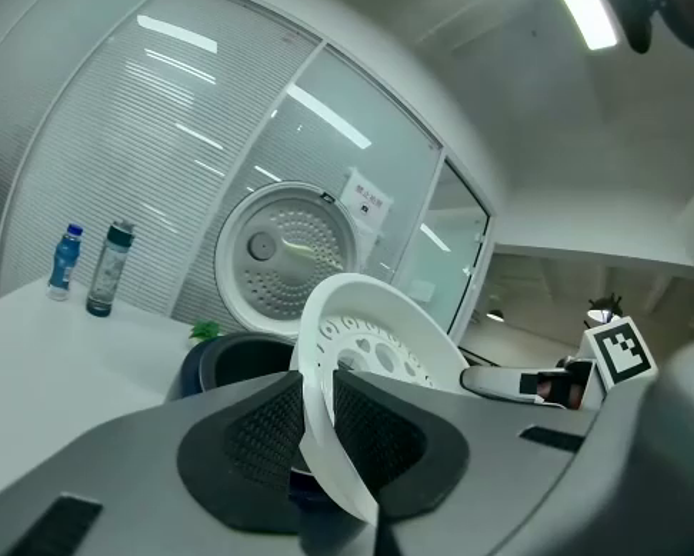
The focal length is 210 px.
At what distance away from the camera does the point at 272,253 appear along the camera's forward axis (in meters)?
0.320

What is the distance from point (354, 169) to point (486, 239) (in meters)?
1.524

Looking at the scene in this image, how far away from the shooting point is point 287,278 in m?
0.352

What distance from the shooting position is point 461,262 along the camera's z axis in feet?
6.136

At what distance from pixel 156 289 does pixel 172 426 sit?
104.2 cm

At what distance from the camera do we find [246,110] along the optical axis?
0.781m

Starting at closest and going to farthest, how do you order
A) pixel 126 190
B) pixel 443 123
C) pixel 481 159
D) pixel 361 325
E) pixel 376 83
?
pixel 361 325 → pixel 126 190 → pixel 376 83 → pixel 443 123 → pixel 481 159

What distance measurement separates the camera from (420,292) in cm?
166.5

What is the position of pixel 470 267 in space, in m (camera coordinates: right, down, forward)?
(1.166, -0.083, 1.933)

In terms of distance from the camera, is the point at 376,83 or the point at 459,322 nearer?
the point at 376,83

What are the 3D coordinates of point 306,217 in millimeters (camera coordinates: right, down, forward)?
(-68, -102, 352)

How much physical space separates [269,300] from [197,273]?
2.397 feet

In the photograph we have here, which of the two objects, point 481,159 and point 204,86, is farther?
point 481,159

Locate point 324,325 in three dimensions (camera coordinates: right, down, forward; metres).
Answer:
(-0.016, 0.035, 0.155)

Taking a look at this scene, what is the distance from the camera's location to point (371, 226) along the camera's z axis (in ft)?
4.063

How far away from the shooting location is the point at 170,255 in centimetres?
75.1

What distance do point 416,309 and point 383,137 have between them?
1329 millimetres

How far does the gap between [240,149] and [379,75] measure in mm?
1037

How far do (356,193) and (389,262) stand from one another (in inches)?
18.73

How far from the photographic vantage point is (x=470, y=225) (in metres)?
1.864

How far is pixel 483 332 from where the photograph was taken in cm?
511.5

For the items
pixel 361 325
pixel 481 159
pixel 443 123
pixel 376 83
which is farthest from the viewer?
pixel 481 159

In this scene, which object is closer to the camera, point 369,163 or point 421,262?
point 369,163
